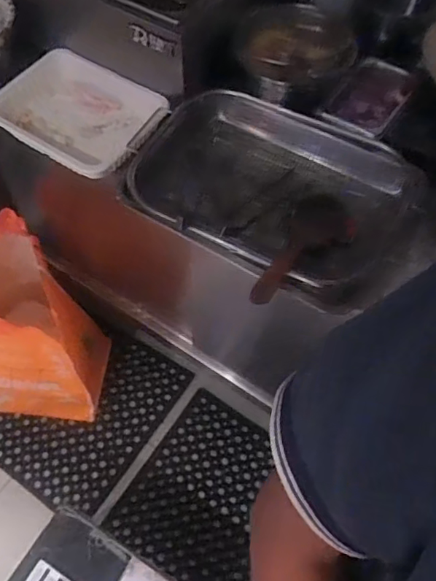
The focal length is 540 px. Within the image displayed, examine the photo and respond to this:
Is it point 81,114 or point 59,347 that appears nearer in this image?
point 81,114

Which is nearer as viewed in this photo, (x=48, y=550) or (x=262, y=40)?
(x=262, y=40)

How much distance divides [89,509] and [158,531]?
18.2 centimetres

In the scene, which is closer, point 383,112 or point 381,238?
point 381,238

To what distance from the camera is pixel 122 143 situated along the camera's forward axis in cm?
86.9

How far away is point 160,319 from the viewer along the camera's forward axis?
4.610ft

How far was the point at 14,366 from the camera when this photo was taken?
1235 millimetres

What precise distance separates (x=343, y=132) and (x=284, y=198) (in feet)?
0.461

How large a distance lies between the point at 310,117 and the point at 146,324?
0.725 meters

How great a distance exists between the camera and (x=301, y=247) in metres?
0.768

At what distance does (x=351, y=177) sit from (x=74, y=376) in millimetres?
778

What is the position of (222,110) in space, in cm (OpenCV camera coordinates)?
(0.6, -29.1, 87.9)

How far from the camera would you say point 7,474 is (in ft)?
4.493

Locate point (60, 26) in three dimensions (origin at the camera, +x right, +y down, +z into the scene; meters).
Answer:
(-0.272, -0.456, 0.925)

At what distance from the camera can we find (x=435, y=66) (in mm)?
857

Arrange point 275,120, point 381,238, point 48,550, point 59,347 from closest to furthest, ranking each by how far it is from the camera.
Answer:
1. point 381,238
2. point 275,120
3. point 48,550
4. point 59,347

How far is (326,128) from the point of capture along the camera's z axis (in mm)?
842

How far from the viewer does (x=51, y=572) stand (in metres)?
1.024

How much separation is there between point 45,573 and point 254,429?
2.060 ft

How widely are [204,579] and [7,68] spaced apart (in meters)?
1.155

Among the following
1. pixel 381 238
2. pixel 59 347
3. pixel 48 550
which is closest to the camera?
pixel 381 238

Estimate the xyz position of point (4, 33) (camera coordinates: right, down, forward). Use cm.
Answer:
(-36.1, -43.4, 90.0)

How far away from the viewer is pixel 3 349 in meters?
1.189
